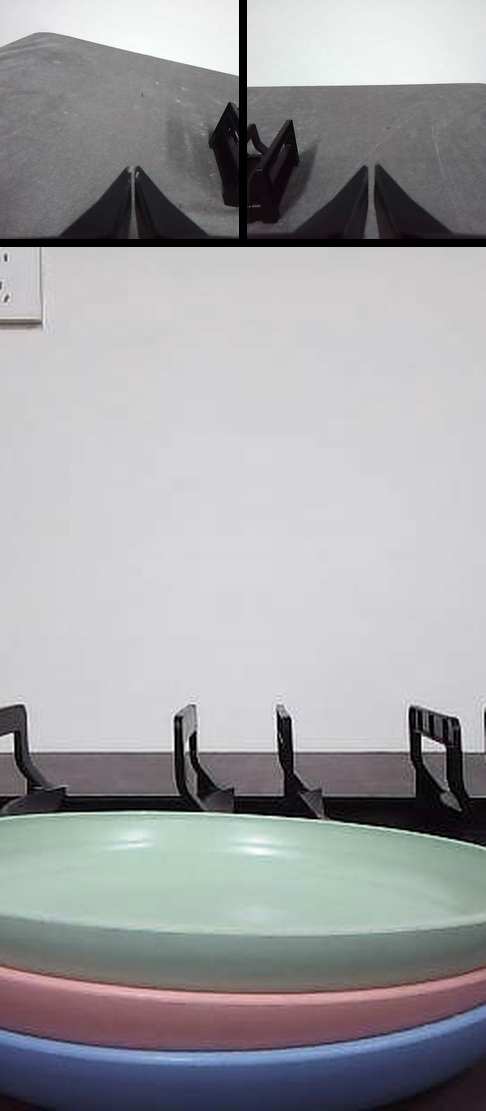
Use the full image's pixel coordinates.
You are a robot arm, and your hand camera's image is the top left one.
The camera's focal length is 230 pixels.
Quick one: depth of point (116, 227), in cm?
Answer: 7.6 cm
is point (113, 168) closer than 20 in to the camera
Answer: yep
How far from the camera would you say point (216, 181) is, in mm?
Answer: 291 mm
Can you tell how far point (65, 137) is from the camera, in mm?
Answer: 319 mm
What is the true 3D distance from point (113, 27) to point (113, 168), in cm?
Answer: 51.7 cm
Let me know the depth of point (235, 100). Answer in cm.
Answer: 52.6 cm
